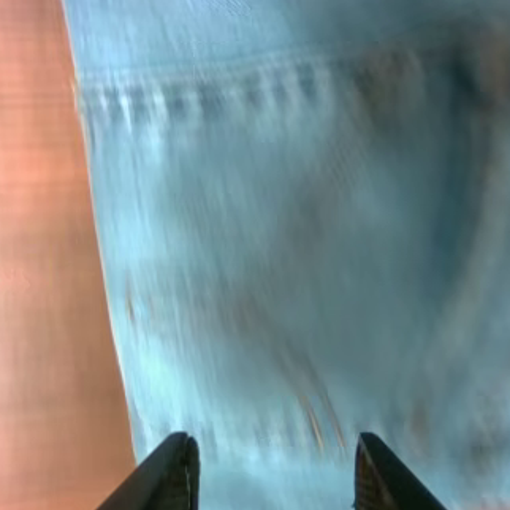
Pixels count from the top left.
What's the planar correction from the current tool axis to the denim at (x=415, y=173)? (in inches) right: 2.0 in and up: 0.9 in
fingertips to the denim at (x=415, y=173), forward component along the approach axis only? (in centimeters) 11.4 cm
